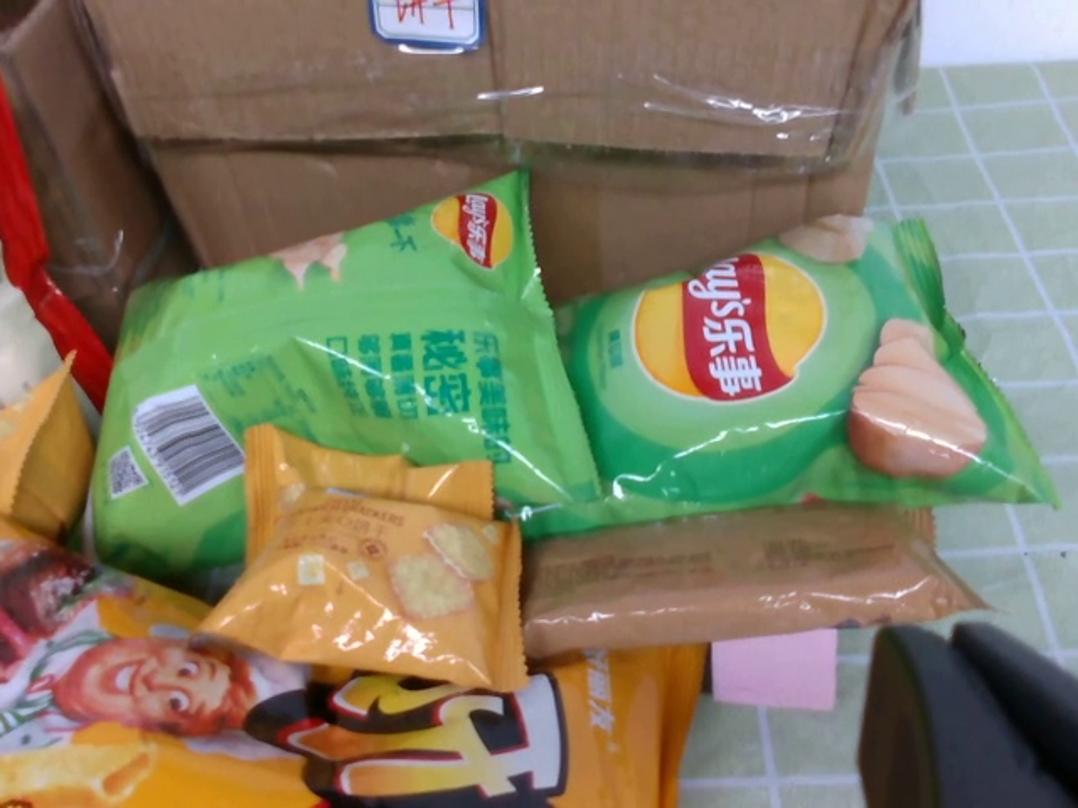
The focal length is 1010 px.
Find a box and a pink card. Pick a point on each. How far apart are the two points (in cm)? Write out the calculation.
Box: at (716, 76), depth ≈ 33.5 cm
Pink card: at (787, 672), depth ≈ 29.8 cm
Gap in the image plane ≈ 18.8 cm
Depth gap = 33.5 - 29.8 = 3.7 cm
Total distance = sqrt(gap in the image plane^2 + depth gap^2) = sqrt(18.8^2 + 3.7^2) = 19.2 cm
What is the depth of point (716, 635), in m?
0.285
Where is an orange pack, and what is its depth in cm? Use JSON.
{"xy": [361, 581], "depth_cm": 27.9}
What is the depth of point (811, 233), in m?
0.365
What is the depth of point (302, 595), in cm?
27.7
